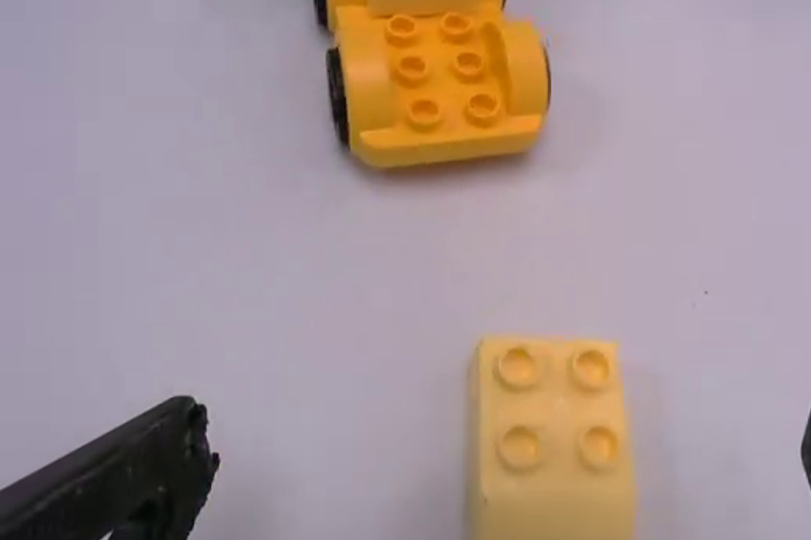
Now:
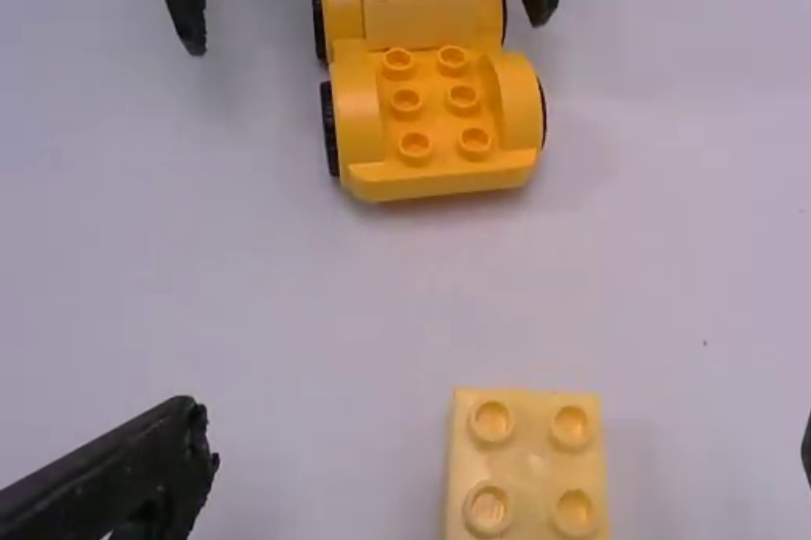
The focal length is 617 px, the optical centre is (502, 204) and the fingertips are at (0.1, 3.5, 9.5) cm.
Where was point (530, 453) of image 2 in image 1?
[555, 395]
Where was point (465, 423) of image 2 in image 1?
[492, 369]
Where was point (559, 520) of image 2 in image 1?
[586, 454]
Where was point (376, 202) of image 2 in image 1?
[387, 168]
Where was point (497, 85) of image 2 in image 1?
[502, 51]
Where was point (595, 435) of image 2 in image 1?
[615, 377]
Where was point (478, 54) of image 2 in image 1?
[482, 20]
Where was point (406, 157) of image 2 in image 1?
[415, 123]
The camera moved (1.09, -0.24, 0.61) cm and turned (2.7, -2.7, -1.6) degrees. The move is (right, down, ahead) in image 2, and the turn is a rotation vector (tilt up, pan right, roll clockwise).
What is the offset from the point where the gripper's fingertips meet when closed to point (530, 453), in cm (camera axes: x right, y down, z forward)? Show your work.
Same point in image 1: (555, 395)
Lens distortion: small
Corrected for the turn = (555, 395) rotated by (-2.7, 2.7, 1.6) degrees = (580, 430)
Disparity in x = 580 - 530 = 50 px
Pixels from centre = 580 - 502 = 78 px
Depth = (focal length * move right - pixels from centre * move ahead) / disparity = (617 * 1.09 - 78 * 0.61) / 50 = (672.53 - 47.58) / 50 = 624.95 / 50 = 12.5 cm
Right of the camera = (x - centre x) * depth / focal length = (530 - 502) * 12.5 / 617 = 0.6 cm
Down from the camera = (y - centre y) * depth / focal length = (453 - 204) * 12.5 / 617 = 5.0 cm
From the fingertips = (right, down, depth) - fingertips = (0.6, 5.0, 12.5) - (0.1, 3.5, 9.5) = (0.5, 1.5, 3.0) cm
Is that point where the fingertips would close? no
